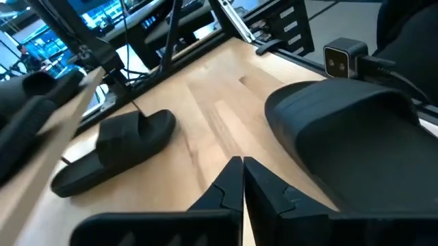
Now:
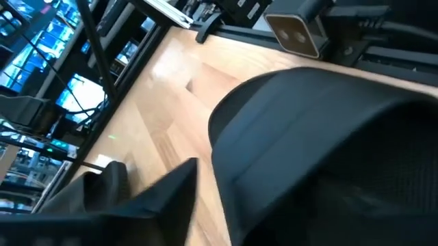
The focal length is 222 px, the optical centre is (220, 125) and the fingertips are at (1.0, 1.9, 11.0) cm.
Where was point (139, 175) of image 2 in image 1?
[182, 128]
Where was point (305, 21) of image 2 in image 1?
[349, 57]
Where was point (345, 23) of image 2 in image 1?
[370, 65]
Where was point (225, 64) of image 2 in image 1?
[277, 73]
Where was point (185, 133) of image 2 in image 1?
[232, 107]
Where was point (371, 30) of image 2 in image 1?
[383, 74]
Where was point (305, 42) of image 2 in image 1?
[343, 70]
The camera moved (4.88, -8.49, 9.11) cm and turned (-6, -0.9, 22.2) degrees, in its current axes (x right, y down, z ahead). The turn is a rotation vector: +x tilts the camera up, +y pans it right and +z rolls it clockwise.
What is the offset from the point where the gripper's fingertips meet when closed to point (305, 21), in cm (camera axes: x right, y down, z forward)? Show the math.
In image 1: (349, 57)
Lens distortion: small
Corrected for the turn = (349, 57) rotated by (6, 0.9, -22.2) degrees = (318, -17)
Shift in y = -17 − 21 = -38 px
Pixels from centre = -17 − 125 = -142 px
Depth = (focal length × move down − pixels from centre × move ahead) ÷ shift = (222 × (-8.49) − (-142) × 9.11) ÷ (-38) = (-1884.78 − (-1293.62)) ÷ (-38) = -591.16 ÷ (-38) = 15.6 cm
Right of the camera = (x − centre x) × depth ÷ focal length = (305 − 220) × 15.6 ÷ 222 = 6.0 cm
Down from the camera = (y − centre y) × depth ÷ focal length = (21 − 125) × 15.6 ÷ 222 = -7.3 cm
Offset = (right, down, depth) − fingertips = (6.0, -7.3, 15.6) − (1.0, 1.9, 11.0) = (5.0, -9.2, 4.6) cm
Is that point where the fingertips would close? no
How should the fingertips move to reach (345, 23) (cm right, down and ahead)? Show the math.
In image 1: (370, 65)
Lens distortion: small
Corrected for the turn = (370, 65) rotated by (6, 0.9, -22.2) degrees = (342, -18)
Shift in y = -18 − 23 = -41 px
Pixels from centre = -18 − 125 = -143 px
Depth = (focal length × move down − pixels from centre × move ahead) ÷ shift = (222 × (-8.49) − (-143) × 9.11) ÷ (-41) = (-1884.78 − (-1302.73)) ÷ (-41) = -582.05 ÷ (-41) = 14.2 cm
Right of the camera = (x − centre x) × depth ÷ focal length = (345 − 220) × 14.2 ÷ 222 = 8.0 cm
Down from the camera = (y − centre y) × depth ÷ focal length = (23 − 125) × 14.2 ÷ 222 = -6.5 cm
Offset = (right, down, depth) − fingertips = (8.0, -6.5, 14.2) − (1.0, 1.9, 11.0) = (7.0, -8.4, 3.2) cm
Is that point where the fingertips would close? no
